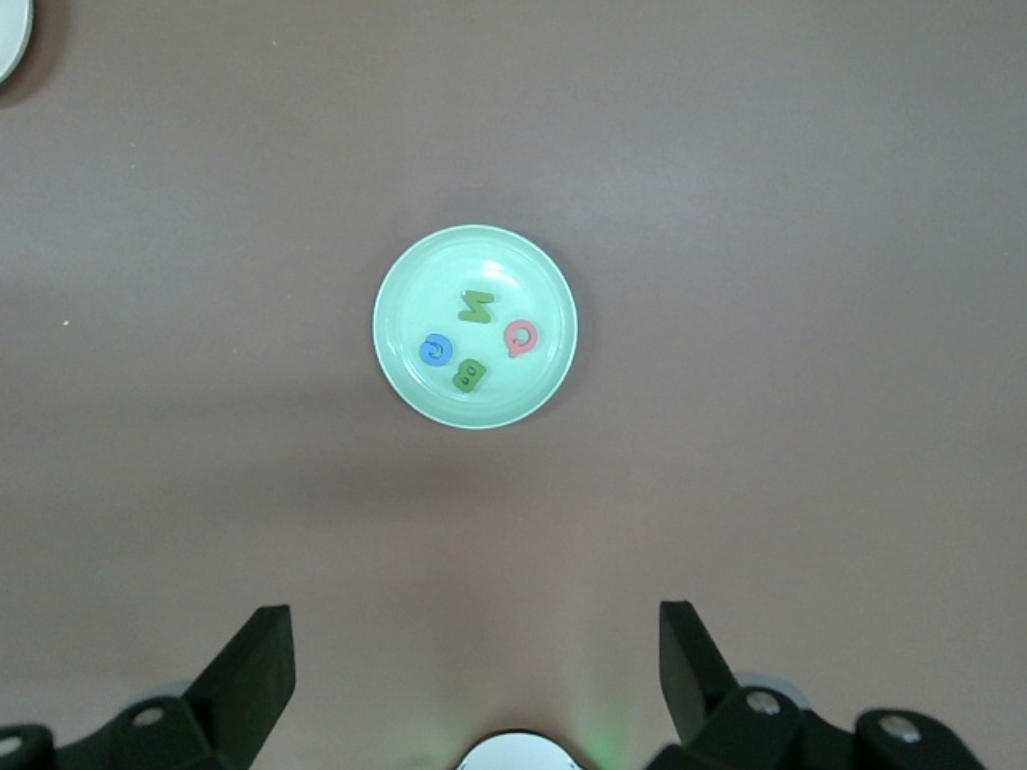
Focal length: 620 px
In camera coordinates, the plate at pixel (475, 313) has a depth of 62.2 cm.
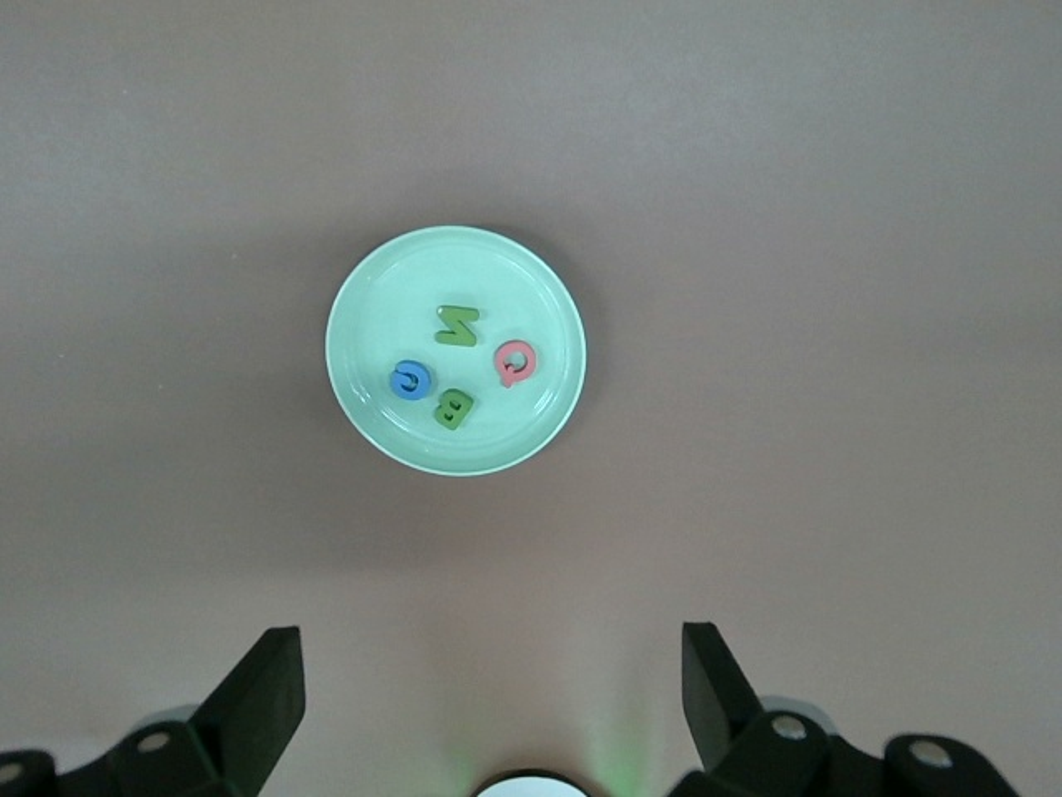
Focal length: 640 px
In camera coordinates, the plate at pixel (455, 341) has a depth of 50.5 cm.
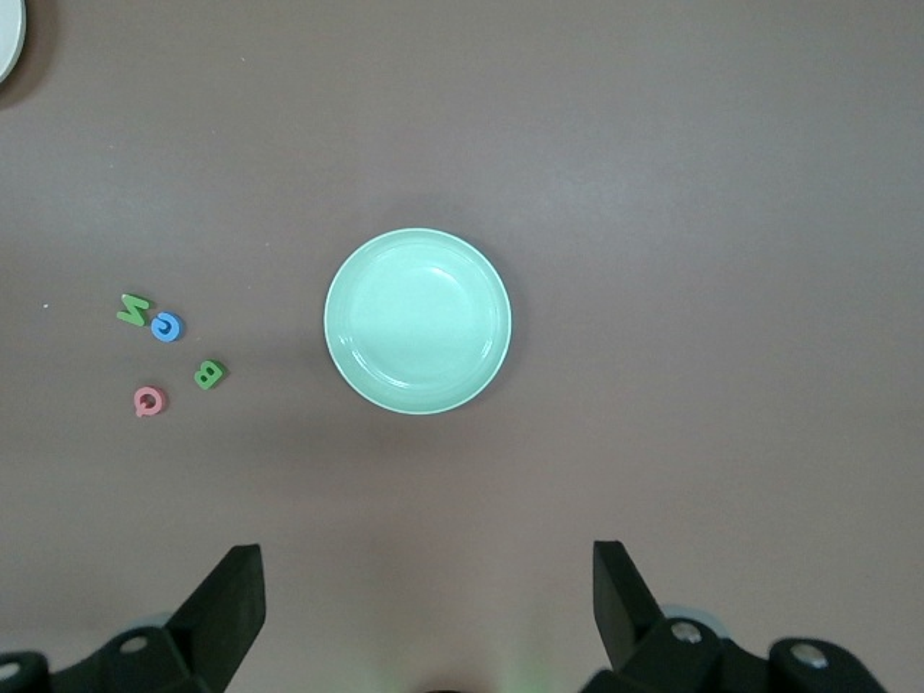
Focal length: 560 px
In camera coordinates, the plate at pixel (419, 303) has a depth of 61.1 cm.
